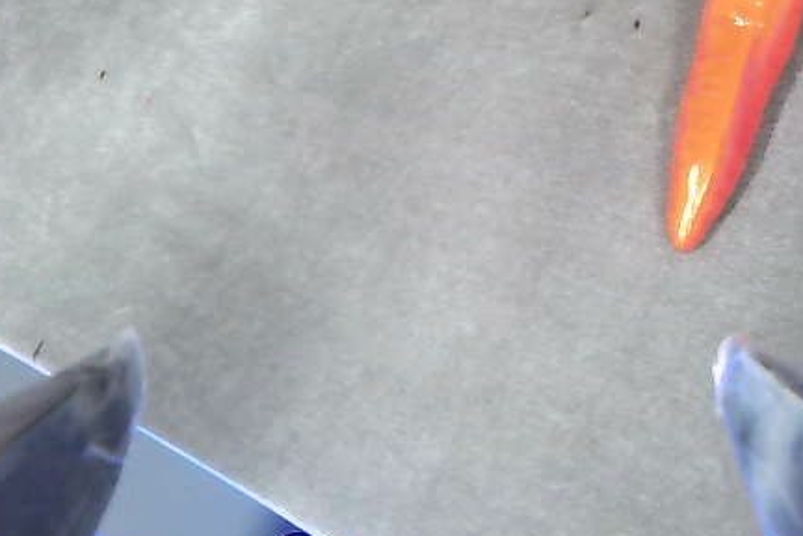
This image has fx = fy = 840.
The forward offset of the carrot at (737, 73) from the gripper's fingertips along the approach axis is 201 millimetres.
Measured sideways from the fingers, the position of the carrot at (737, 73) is 115 millimetres to the right.
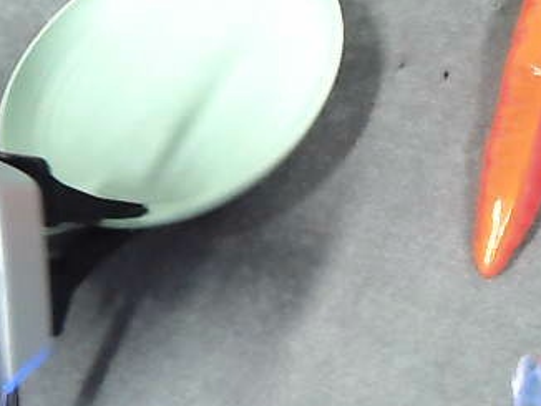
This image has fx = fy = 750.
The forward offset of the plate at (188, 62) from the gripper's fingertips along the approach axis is 324 millimetres.
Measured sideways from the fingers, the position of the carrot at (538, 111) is 117 millimetres to the right.
